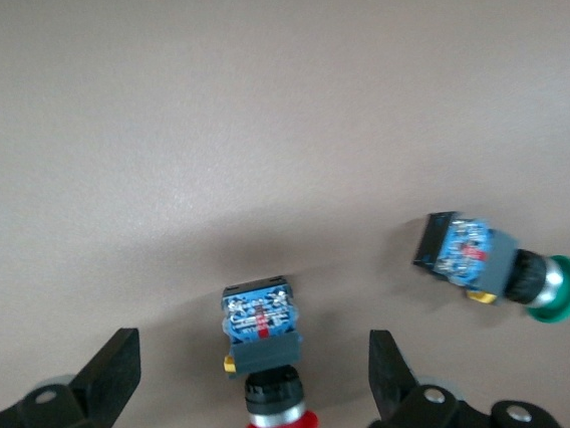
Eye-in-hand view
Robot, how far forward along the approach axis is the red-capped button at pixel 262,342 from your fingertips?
0.9 inches
